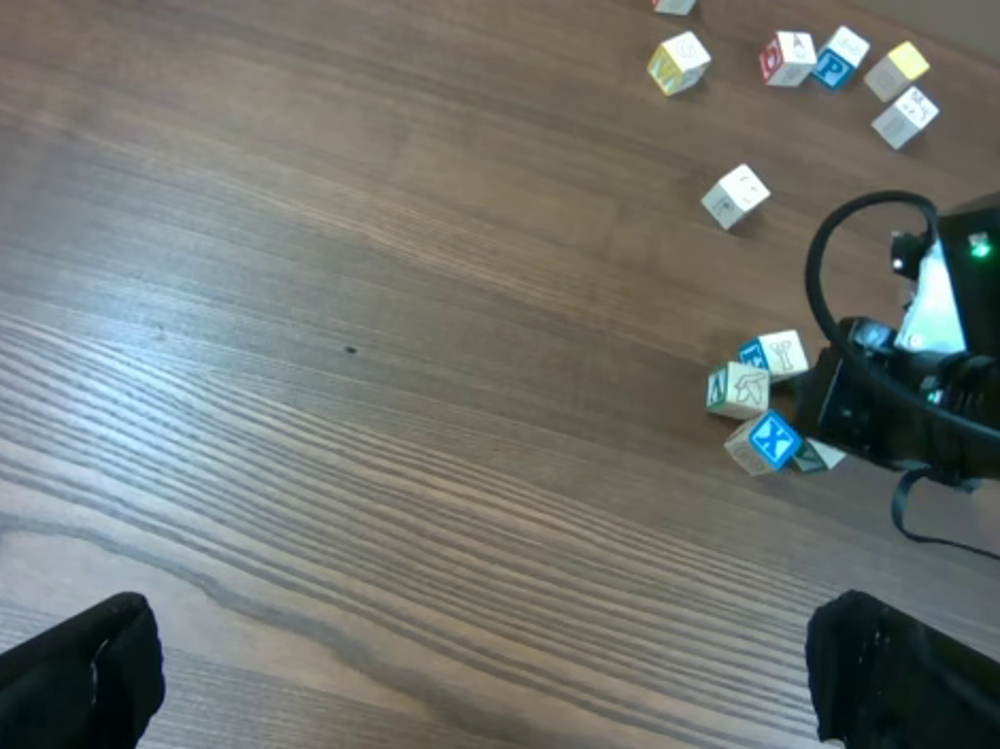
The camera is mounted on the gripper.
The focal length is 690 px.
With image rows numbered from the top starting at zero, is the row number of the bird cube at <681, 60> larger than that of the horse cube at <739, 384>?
no
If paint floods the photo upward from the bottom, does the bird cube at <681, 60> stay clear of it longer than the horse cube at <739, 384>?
yes
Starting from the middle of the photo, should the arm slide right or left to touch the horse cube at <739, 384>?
right
